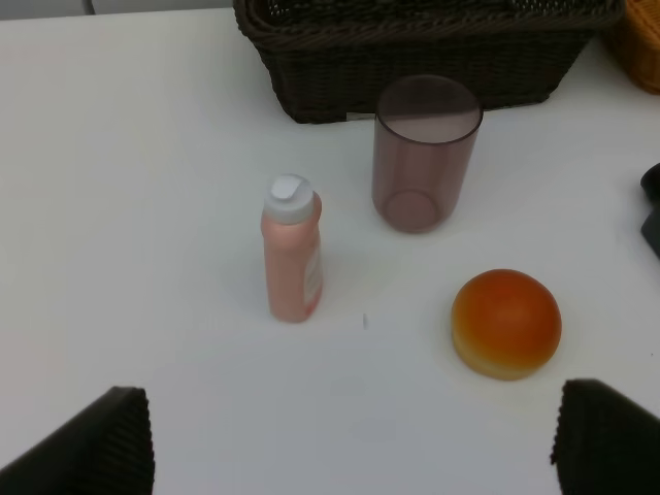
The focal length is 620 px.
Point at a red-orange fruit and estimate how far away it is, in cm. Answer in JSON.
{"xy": [506, 323], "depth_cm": 36.9}
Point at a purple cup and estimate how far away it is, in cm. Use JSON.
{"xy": [424, 156], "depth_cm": 38.7}
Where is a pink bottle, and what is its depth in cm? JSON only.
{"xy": [292, 253], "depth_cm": 35.3}
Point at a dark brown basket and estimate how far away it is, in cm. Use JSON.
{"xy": [411, 62], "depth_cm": 48.4}
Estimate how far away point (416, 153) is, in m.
0.386
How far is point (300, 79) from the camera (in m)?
0.486
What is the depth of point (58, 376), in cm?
39.1
